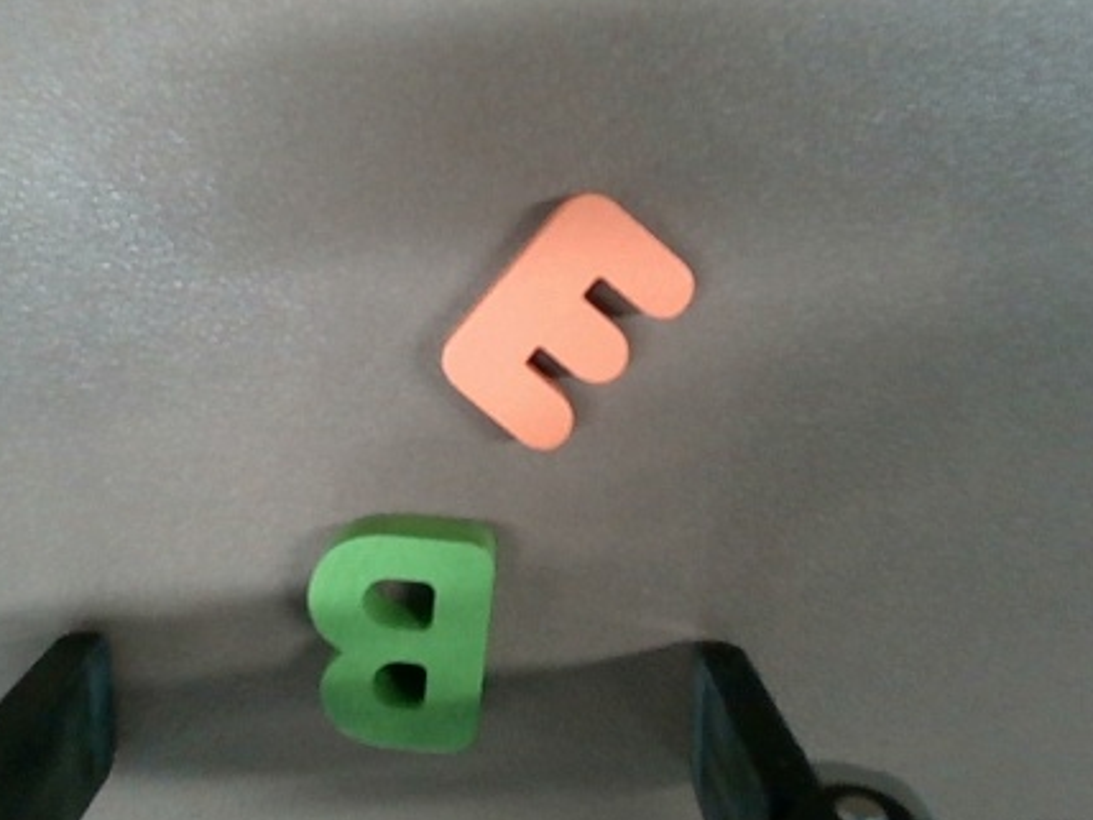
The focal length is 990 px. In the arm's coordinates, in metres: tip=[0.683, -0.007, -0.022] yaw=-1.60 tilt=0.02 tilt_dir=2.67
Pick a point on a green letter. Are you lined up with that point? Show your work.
Green letter: pixel (402, 583)
Spot straight below the gripper: (403, 689)
Gap right in the image ≈ 0.002 m
Gap up in the image ≈ 0.025 m
Image right, in the arm's axes = (cos(yaw), sin(yaw)) = (cos(-1.60), sin(-1.60)) = (-0.029, -1.000)
Image up, in the arm's axes = (-sin(yaw), cos(yaw)) = (1.000, -0.029)
Move = gap right × image right + gap up × image up = 0.002 × (-0.029, -1.000) + 0.025 × (1.000, -0.029) = (0.025, -0.003) m
New position = tip + move = (0.683, -0.007) + (0.025, -0.003) = (0.708, -0.010) m
Length of the move = √(0.025² + (-0.003)²) = 0.025 m
Lined up (within 0.02 m)? 0.025 ≥ 0.02, so no
